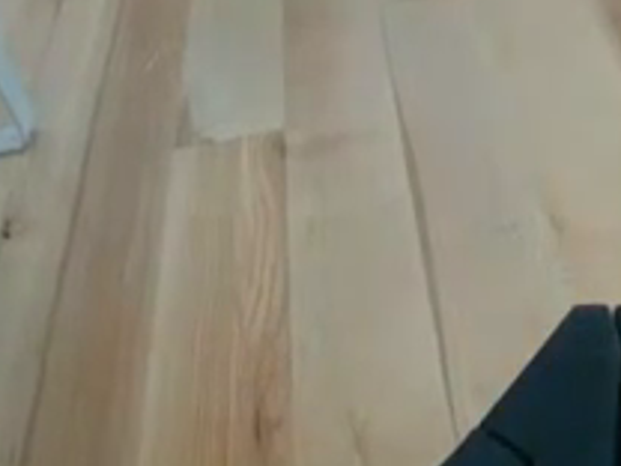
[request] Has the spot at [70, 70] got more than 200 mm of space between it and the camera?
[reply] yes
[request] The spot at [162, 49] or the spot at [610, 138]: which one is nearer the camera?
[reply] the spot at [610, 138]
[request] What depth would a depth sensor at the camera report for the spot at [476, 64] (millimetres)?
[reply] approx. 411 mm
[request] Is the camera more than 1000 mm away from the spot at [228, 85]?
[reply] no
